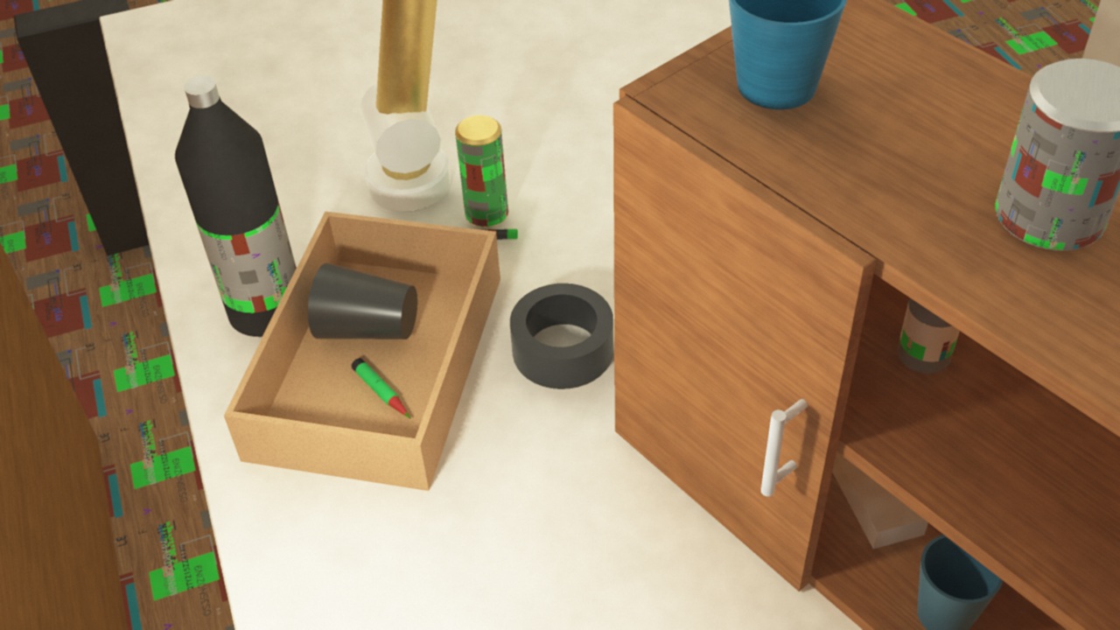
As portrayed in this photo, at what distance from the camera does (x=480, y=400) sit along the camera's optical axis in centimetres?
132.8

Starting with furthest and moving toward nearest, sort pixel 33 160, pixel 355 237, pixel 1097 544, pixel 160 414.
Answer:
pixel 33 160, pixel 160 414, pixel 355 237, pixel 1097 544

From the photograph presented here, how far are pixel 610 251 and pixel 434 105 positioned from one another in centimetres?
36.5

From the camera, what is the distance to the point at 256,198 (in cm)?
127.2

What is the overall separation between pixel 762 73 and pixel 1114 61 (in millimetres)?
1562

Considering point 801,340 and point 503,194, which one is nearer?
point 801,340

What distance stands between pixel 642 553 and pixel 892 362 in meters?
0.305

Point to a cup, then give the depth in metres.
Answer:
[955,583], 1.121 metres

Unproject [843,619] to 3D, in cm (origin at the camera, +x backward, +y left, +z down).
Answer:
(-113.9, -25.6, 27.5)

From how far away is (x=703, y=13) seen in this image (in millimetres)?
1800

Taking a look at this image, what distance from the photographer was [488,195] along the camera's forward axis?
146.9cm

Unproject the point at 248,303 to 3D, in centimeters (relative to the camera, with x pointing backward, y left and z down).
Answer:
(-136.1, 33.7, -1.3)

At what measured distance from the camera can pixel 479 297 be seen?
4.447ft

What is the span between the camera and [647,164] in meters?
0.991

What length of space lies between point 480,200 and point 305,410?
32.9 centimetres

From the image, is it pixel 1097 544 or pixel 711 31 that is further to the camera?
pixel 711 31

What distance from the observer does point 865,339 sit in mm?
1077

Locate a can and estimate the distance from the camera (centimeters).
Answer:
(482, 171), 144.0 centimeters

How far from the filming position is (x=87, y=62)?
8.089 ft
